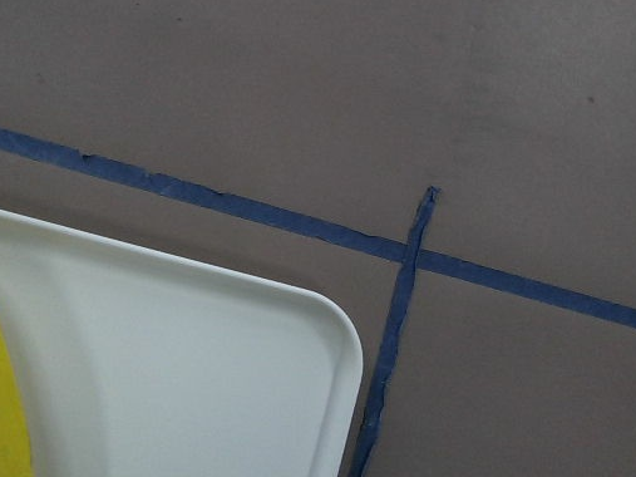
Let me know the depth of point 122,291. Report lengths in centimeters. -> 27.0 cm.
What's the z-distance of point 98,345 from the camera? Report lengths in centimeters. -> 26.7 cm.
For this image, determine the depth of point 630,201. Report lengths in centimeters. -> 31.2 cm.
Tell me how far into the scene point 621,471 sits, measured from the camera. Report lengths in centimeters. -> 30.0 cm.
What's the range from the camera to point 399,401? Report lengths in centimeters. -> 28.7 cm.
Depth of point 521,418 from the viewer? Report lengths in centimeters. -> 29.5 cm.
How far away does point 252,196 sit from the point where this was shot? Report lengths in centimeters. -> 28.4 cm.
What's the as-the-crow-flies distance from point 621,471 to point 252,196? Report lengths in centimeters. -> 23.5 cm.
